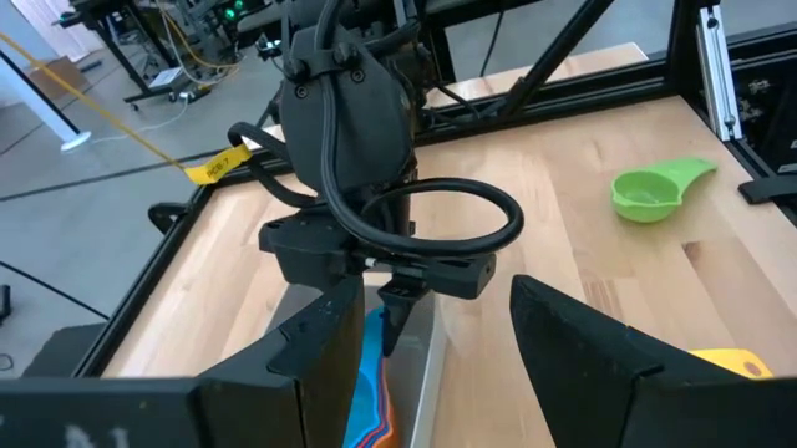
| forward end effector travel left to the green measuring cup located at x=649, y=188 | 0.293 m |
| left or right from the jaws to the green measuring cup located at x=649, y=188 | Right |
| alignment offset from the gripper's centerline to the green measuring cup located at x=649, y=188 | Right: 0.235 m / down: 0.043 m |
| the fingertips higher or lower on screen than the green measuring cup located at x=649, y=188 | Lower |
